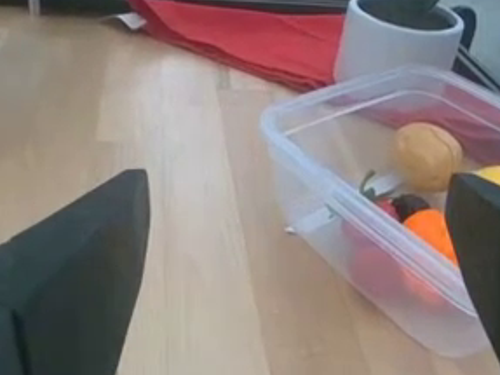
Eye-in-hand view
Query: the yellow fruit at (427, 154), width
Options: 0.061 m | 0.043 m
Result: 0.043 m
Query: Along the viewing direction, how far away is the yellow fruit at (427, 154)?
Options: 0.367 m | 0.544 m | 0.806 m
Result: 0.367 m
